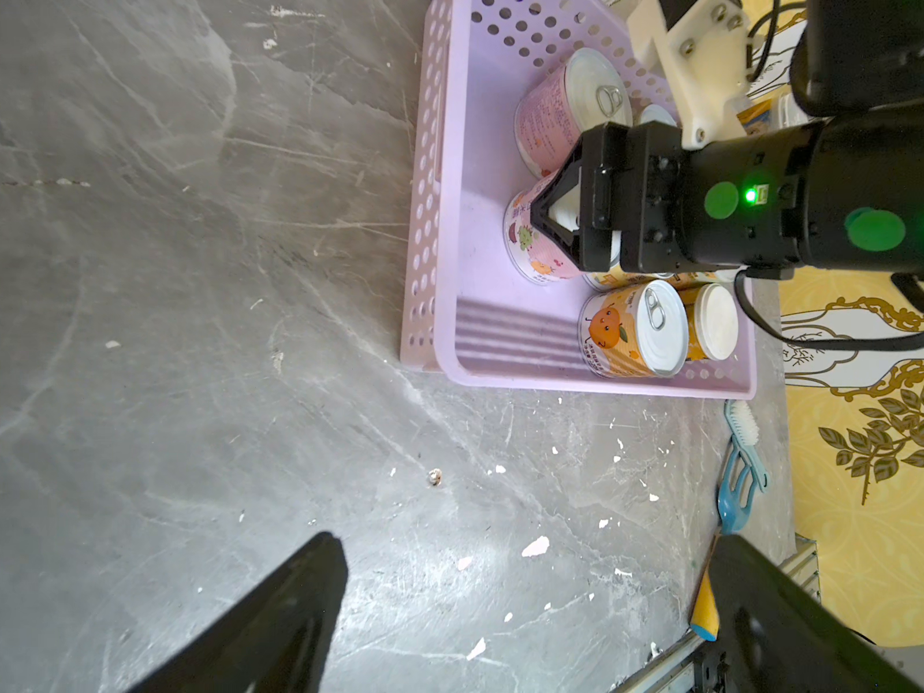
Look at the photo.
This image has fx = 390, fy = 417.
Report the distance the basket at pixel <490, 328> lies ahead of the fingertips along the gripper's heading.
20 cm.
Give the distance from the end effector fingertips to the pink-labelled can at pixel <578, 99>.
29 cm.
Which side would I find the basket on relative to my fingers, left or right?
Left.
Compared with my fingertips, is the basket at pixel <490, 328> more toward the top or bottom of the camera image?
Top.
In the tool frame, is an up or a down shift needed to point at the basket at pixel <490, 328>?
Down.
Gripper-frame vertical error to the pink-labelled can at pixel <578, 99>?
Up by 10 cm.
